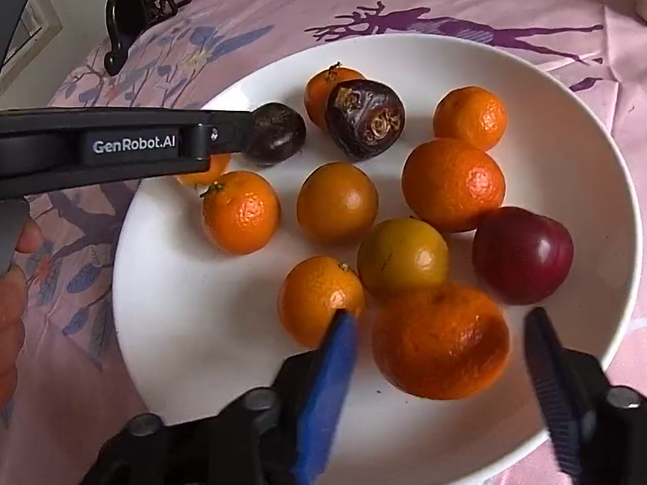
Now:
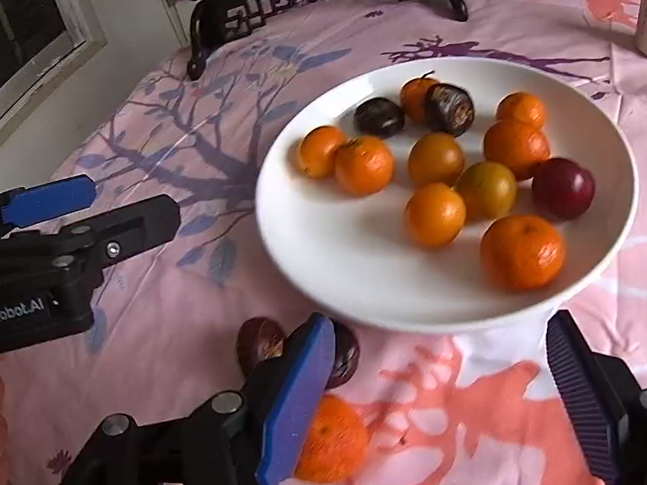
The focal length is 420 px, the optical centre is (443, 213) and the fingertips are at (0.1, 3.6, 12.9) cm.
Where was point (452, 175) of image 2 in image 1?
[356, 231]
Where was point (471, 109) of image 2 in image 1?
[398, 114]
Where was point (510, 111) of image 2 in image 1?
[451, 120]
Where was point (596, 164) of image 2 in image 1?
[578, 202]
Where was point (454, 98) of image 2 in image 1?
[368, 102]
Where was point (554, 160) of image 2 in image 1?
[507, 210]
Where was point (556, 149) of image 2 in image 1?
[515, 182]
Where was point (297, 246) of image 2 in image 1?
[150, 331]
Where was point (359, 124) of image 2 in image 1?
[247, 143]
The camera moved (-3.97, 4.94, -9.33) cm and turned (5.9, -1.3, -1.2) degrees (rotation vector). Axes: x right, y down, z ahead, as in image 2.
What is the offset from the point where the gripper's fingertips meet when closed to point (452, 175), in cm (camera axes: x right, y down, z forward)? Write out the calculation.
Match in image 1: (356, 231)
Lens distortion: small
Corrected for the turn = (356, 231) rotated by (-5.9, 1.3, 1.2) degrees = (364, 273)
Disparity in y = 273 - 175 = 98 px
Pixels from centre = 273 - 213 = 60 px
Depth = (focal length * move down - pixels from centre * move ahead) / disparity = (420 * 4.94 - 60 * (-9.33)) / 98 = (2074.8 - (-559.8)) / 98 = 2634.6 / 98 = 26.9 cm
Right of the camera = (x - centre x) * depth / focal length = (452 - 443) * 26.9 / 420 = 0.6 cm
Down from the camera = (y - centre y) * depth / focal length = (175 - 213) * 26.9 / 420 = -2.4 cm
Offset = (right, down, depth) - fingertips = (0.6, -2.4, 26.9) - (0.1, 3.6, 12.9) = (0.5, -6.0, 14.0) cm
If I closed now, would that point be between the fingertips? no
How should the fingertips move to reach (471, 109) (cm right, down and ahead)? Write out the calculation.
Match in image 1: (398, 114)
Lens distortion: small
Corrected for the turn = (398, 114) rotated by (-5.9, 1.3, 1.2) degrees = (410, 158)
Disparity in x = 410 - 471 = -61 px
Pixels from centre = 410 - 443 = -33 px
Depth = (focal length * move right - pixels from centre * move ahead) / disparity = (420 * (-3.97) - (-33) * (-9.33)) / (-61) = (-1667.4 - 307.89) / (-61) = -1975.29 / (-61) = 32.4 cm
Right of the camera: about 2.2 cm
Down from the camera: about -8.2 cm
Offset = (right, down, depth) - fingertips = (2.2, -8.2, 32.4) - (0.1, 3.6, 12.9) = (2.1, -11.8, 19.5) cm
If I closed now, would that point be between the fingertips? no
